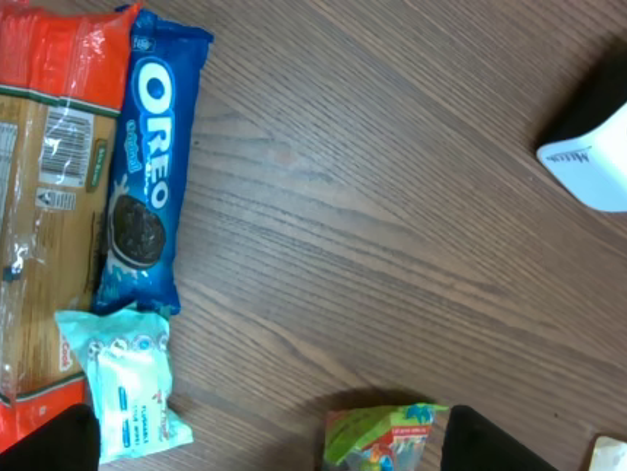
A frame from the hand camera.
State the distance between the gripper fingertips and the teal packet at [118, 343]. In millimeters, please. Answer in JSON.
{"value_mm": 229}

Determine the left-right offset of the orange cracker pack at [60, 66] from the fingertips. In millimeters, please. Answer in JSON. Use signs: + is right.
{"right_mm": -114}

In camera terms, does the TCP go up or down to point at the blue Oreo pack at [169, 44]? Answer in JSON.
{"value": "up"}

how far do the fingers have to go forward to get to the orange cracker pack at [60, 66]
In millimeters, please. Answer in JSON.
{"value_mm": 215}

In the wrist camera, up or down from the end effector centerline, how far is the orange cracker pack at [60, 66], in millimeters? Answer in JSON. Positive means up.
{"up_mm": 55}

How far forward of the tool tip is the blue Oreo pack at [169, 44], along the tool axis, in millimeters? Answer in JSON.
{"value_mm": 247}

